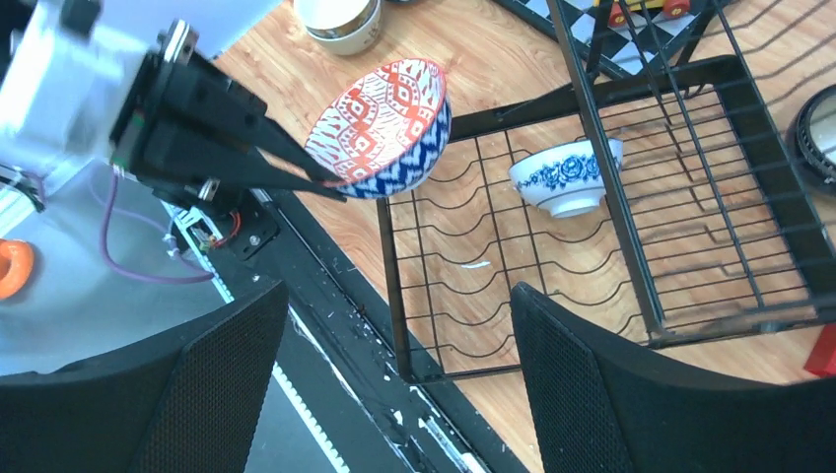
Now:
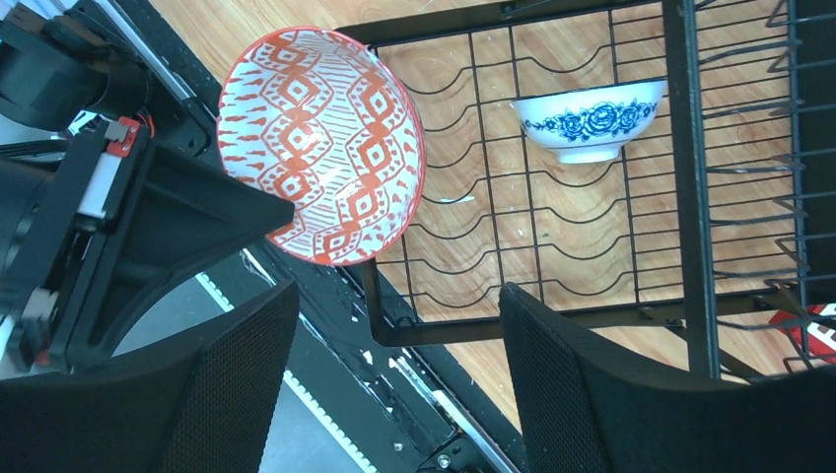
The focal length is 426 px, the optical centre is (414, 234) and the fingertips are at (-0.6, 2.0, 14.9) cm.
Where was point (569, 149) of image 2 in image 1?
[554, 199]
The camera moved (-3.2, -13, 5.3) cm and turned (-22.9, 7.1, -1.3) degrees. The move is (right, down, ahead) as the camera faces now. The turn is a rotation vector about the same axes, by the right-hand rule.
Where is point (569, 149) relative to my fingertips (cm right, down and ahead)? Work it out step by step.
Match in image 1: (554, 199)
Lens distortion: small
With the camera's turn undone = (554, 199) rotated by (22.9, -7.1, 1.3) degrees = (513, 19)
Shift in y = 19 − 149 = -130 px
Pixels from centre = 19 − 234 = -215 px
Depth = (focal length × move down − pixels from centre × move ahead) ÷ shift = (426 × (-13) − (-215) × 5.3) ÷ (-130) = (-5538 − (-1139.5)) ÷ (-130) = -4398.5 ÷ (-130) = 33.8 cm
Right of the camera = (x − centre x) × depth ÷ focal length = (569 − 414) × 33.8 ÷ 426 = 12.3 cm
Down from the camera = (y − centre y) × depth ÷ focal length = (149 − 234) × 33.8 ÷ 426 = -6.7 cm
From the fingertips = (right, down, depth) − fingertips = (12.3, -6.7, 33.8) − (-0.6, 2.0, 14.9) = (12.9, -8.7, 18.9) cm
Between the fingers? no
